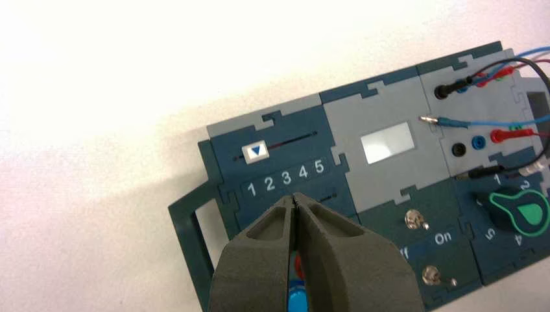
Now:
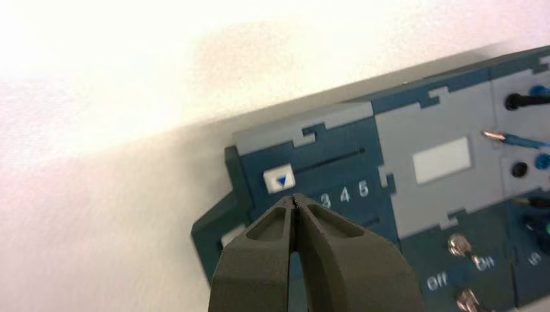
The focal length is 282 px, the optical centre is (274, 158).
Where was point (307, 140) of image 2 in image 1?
[266, 124]
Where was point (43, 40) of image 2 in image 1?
[57, 66]
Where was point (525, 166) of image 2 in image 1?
[463, 146]
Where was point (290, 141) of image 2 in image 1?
[252, 125]
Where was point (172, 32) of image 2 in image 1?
[161, 56]
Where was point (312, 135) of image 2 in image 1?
[270, 121]
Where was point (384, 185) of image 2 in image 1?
[337, 163]
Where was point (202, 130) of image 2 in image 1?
[185, 136]
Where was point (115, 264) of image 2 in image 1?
[103, 261]
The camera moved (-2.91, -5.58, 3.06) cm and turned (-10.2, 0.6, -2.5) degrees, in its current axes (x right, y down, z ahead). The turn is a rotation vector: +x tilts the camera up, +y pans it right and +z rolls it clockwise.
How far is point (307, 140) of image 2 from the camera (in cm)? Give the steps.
Match in image 1: (266, 124)
Lens distortion: small
With the camera's turn undone = (266, 124) rotated by (10.2, -0.6, 2.5) degrees = (265, 71)
Shift in y = 71 − 140 = -69 px
Pixels from centre = 71 − 158 = -87 px
Depth = (focal length × move down − pixels from centre × move ahead) ÷ shift = (282 × (-5.58) − (-87) × 3.06) ÷ (-69) = (-1573.56 − (-266.22)) ÷ (-69) = -1307.34 ÷ (-69) = 18.9 cm
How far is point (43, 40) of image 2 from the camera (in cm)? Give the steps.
Match in image 1: (57, 66)
Lens distortion: small
With the camera's turn undone = (57, 66) rotated by (10.2, -0.6, 2.5) degrees = (40, -5)
Shift in y = -5 − 40 = -45 px
Pixels from centre = -5 − 158 = -163 px
Depth = (focal length × move down − pixels from centre × move ahead) ÷ shift = (282 × (-5.58) − (-163) × 3.06) ÷ (-45) = (-1573.56 − (-498.78)) ÷ (-45) = -1074.78 ÷ (-45) = 23.9 cm
